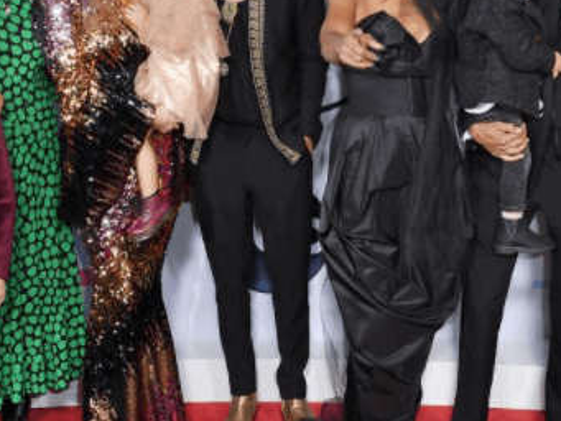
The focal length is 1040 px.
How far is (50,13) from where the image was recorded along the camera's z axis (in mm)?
3432

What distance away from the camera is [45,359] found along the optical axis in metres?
3.87

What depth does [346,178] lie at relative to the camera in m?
3.47

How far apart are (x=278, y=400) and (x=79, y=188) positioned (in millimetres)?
1409

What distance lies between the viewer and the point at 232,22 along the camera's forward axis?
368cm

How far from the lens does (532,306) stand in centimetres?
449

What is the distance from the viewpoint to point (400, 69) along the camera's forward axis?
3.37 meters

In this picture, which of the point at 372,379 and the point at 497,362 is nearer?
the point at 372,379

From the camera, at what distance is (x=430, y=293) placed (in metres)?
3.47

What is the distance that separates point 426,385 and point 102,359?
4.77 feet

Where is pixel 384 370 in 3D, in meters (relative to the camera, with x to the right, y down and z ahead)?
(0.35, 0.54, 3.51)

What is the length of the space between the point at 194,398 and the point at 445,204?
163cm

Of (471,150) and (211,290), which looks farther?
(211,290)

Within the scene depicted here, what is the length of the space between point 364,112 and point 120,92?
0.80 metres

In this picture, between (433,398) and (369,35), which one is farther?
(433,398)

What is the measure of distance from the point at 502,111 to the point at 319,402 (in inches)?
63.0

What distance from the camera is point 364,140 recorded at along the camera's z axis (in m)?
3.43

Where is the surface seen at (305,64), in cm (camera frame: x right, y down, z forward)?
(9, -54, 382)

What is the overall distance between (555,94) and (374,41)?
63 cm

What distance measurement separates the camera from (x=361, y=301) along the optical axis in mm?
3489

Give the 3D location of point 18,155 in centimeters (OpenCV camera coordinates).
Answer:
(-88, -19, 361)
